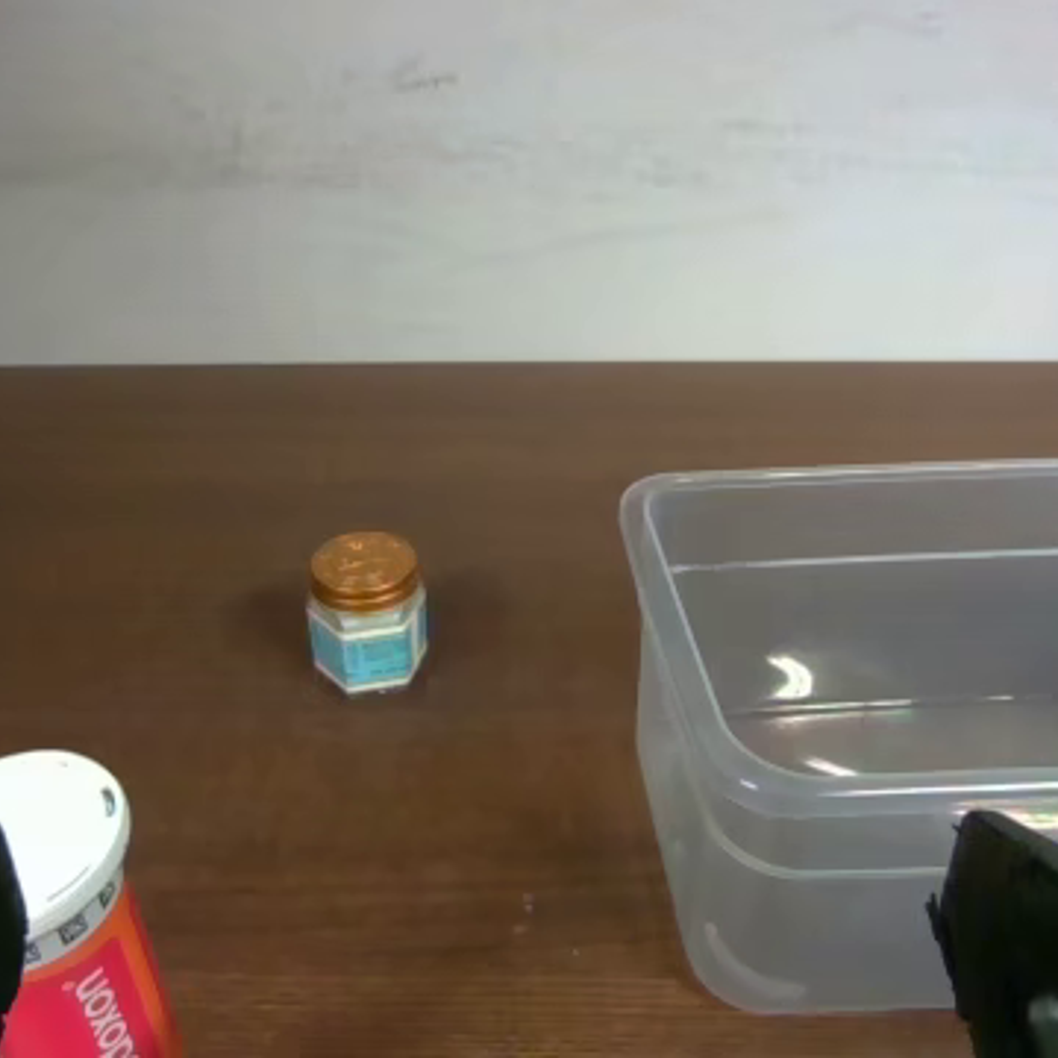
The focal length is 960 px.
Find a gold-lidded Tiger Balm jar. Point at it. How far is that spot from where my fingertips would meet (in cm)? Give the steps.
Where the fingertips would meet: pixel (479, 869), depth ≈ 9.5 cm
Gold-lidded Tiger Balm jar: pixel (365, 615), depth ≈ 34.0 cm
Forward = object depth − fingertip depth = 34.0 − 9.5 = 24.5 cm
Right of the fingertips ≈ -4.3 cm
Down from the fingertips ≈ -0.4 cm
Total distance = √(forward² + right² + down²) = √(24.5² + (-4.3)² + (-0.4)²) = 24.9 cm
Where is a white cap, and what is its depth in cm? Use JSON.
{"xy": [48, 792], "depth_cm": 16.3}
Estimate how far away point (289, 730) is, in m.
0.344
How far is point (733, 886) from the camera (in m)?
0.231
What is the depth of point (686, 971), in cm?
26.5
